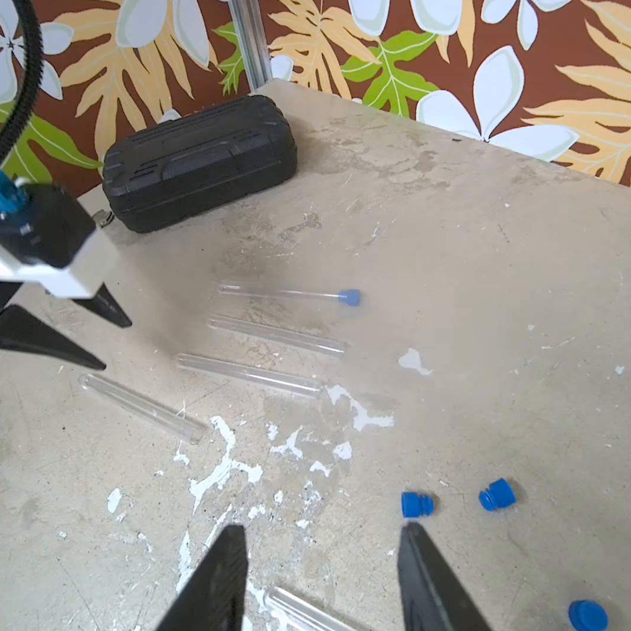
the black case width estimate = 5.2 in
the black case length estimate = 9.4 in
